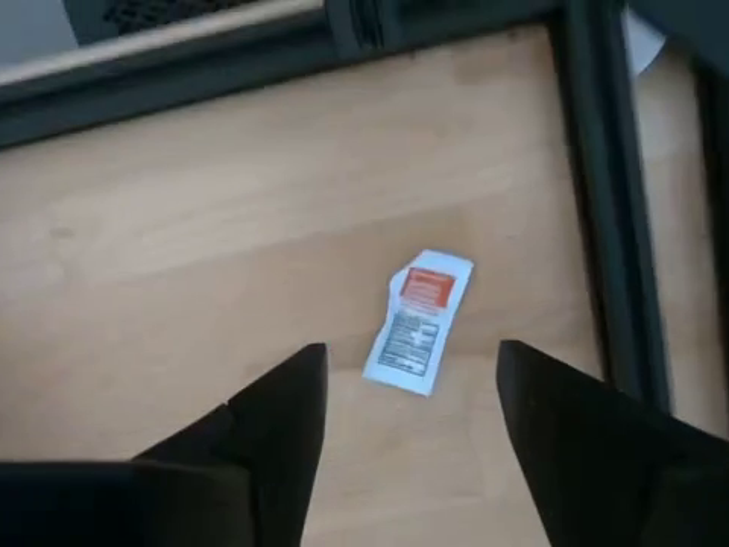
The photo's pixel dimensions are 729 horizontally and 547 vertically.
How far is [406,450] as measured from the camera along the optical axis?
225 mm

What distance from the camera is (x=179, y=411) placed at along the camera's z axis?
22.3cm

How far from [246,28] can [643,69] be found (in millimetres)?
148

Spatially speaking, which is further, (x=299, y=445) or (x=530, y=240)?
(x=530, y=240)

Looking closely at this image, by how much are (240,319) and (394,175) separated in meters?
0.091

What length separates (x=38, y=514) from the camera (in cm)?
3.5

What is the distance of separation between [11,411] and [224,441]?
0.730ft

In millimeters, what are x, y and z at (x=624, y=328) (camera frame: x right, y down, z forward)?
(107, 23, 201)

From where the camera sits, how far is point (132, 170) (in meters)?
0.205

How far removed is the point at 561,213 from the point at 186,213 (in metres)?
0.158

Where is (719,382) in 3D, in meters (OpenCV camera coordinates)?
(0.156, 0.048, 0.213)

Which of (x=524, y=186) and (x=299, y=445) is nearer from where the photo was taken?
(x=299, y=445)

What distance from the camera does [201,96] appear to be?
0.615 ft

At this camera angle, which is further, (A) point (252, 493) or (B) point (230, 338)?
(B) point (230, 338)

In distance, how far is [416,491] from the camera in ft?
0.748

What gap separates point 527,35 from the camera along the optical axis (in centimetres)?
19.1

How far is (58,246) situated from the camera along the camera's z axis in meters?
0.211
